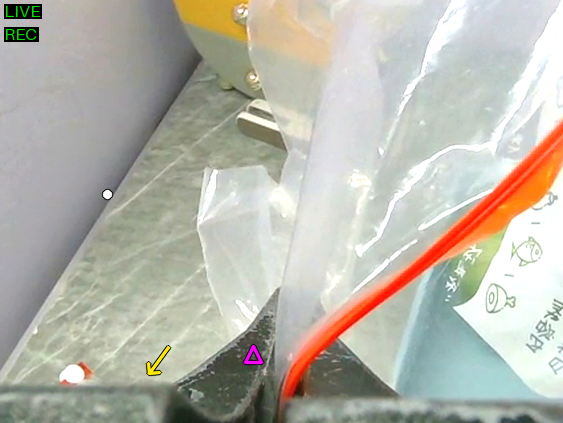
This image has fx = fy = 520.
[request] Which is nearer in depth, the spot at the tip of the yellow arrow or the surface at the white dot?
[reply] The spot at the tip of the yellow arrow is closer.
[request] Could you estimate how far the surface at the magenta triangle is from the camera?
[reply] Its depth is about 9.9 cm.
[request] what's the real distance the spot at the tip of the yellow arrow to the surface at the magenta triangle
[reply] Looks like 37.2 cm.
